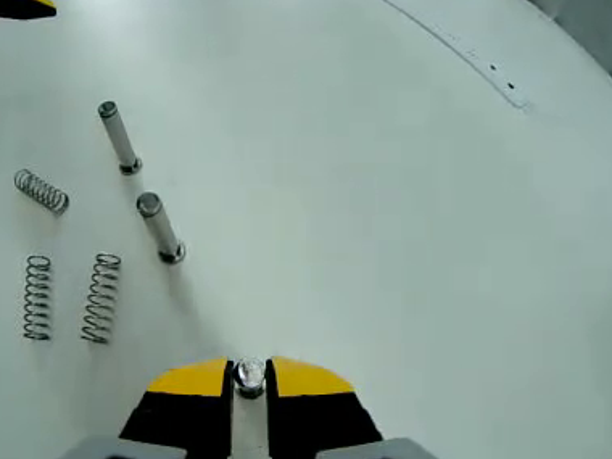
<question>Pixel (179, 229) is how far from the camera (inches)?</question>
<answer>7.8 in</answer>
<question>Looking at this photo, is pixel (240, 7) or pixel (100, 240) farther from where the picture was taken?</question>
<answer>Pixel (240, 7)</answer>
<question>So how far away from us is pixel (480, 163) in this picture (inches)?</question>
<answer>10.5 in</answer>
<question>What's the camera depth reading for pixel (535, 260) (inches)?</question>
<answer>9.1 in</answer>
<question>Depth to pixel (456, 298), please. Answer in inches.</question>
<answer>8.2 in</answer>
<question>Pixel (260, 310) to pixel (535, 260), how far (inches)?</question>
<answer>8.6 in</answer>
